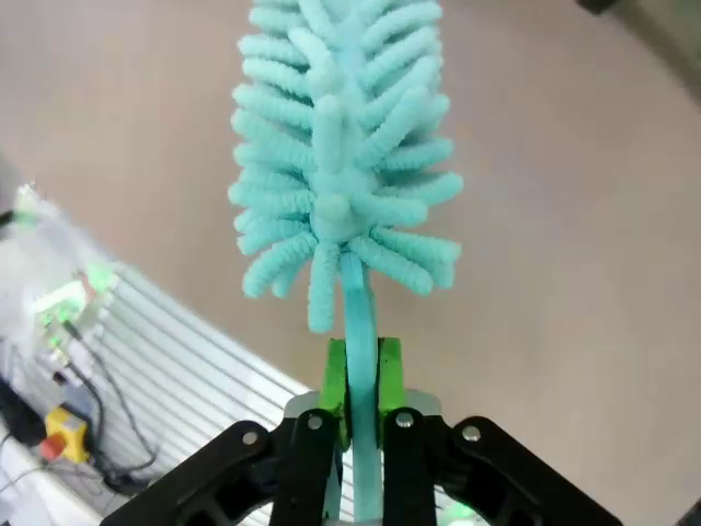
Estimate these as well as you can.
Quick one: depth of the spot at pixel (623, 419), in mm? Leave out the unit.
310

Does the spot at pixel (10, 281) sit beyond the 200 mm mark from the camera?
yes

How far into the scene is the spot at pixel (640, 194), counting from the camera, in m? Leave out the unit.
0.260

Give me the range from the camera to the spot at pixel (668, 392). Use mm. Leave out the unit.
299

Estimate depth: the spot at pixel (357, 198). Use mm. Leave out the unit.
103

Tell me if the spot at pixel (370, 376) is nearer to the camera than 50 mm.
no

